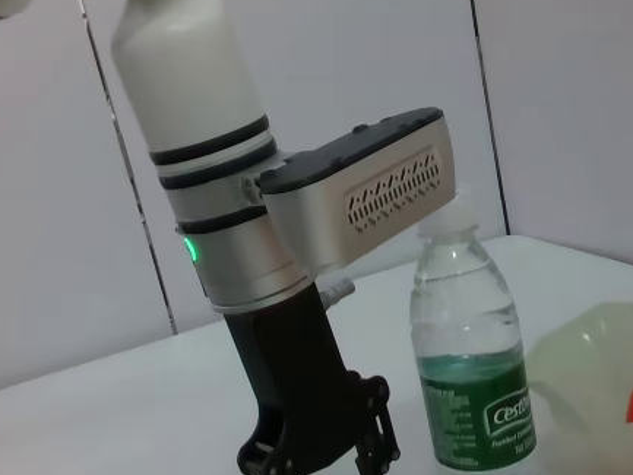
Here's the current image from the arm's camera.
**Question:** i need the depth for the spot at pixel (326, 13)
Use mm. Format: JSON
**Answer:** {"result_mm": 935}

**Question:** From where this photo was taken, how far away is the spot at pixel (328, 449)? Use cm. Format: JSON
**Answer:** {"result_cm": 44.1}

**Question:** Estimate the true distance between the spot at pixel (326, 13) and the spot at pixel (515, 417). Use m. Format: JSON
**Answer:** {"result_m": 0.578}

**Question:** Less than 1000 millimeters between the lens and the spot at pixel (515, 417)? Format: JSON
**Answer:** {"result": true}

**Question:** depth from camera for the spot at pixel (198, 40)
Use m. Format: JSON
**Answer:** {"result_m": 0.385}

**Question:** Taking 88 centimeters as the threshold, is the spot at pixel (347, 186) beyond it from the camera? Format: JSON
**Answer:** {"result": false}

